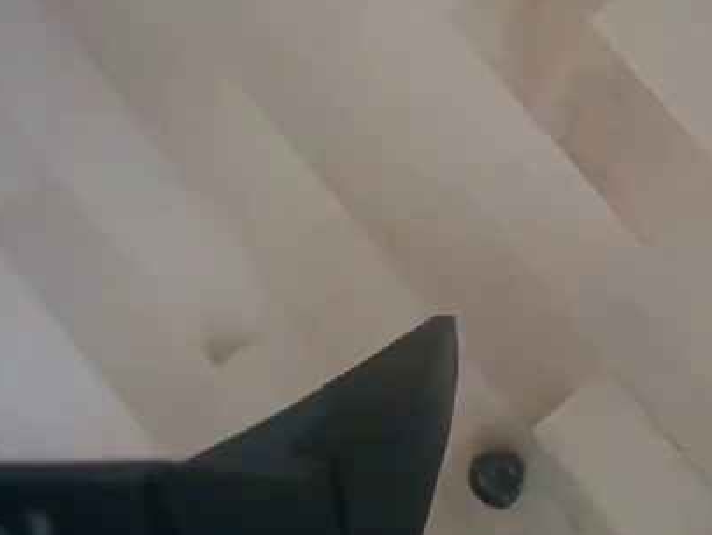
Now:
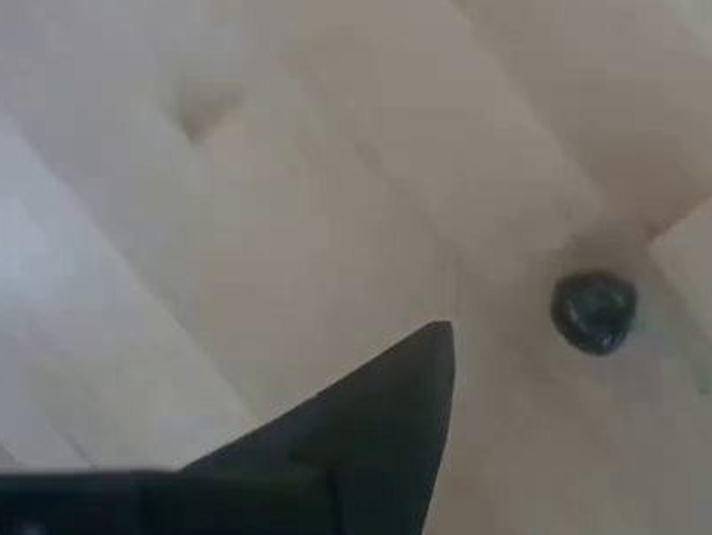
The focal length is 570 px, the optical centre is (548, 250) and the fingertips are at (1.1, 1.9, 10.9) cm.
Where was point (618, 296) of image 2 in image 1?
[510, 468]
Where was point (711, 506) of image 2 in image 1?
out of view
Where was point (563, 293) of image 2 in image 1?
[475, 467]
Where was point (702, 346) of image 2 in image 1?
[574, 496]
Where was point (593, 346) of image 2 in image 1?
[497, 503]
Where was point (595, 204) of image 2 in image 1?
[494, 400]
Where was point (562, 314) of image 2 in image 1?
[475, 482]
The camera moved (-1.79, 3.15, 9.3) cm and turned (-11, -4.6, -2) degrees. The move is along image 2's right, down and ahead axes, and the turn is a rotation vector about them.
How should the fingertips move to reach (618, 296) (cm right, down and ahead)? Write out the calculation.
In image 1: (510, 468)
Lens distortion: small
Corrected for the turn = (510, 468) rotated by (11, 4.6, 2) degrees = (551, 349)
Shift in x = 551 - 618 = -67 px
Pixels from centre = 551 - 548 = 3 px
Depth = (focal length * move right - pixels from centre * move ahead) / shift = (570 * (-1.79) - 3 * 9.3) / (-67) = (-1020.3 - 27.9) / (-67) = -1048.2 / (-67) = 15.6 cm
Right of the camera = (x - centre x) * depth / focal length = (618 - 548) * 15.6 / 570 = 1.9 cm
Down from the camera = (y - centre y) * depth / focal length = (296 - 250) * 15.6 / 570 = 1.3 cm
From the fingertips = (right, down, depth) - fingertips = (1.9, 1.3, 15.6) - (1.1, 1.9, 10.9) = (0.8, -0.6, 4.7) cm
Between the fingers? no
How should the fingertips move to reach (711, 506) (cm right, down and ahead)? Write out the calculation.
In image 1: out of view, so can't triangulate
Estimated depth ≈ 17.9 cm
Right of the camera = (x - centre x) * depth / focal length = (711 - 548) * 17.9 / 570 = 5.1 cm
Down from the camera = (y - centre y) * depth / focal length = (506 - 250) * 17.9 / 570 = 8.0 cm
From the fingertips = (right, down, depth) - fingertips = (5.1, 8.0, 17.9) - (1.1, 1.9, 10.9) = (4.0, 6.1, 7.0) cm
Between the fingers? no
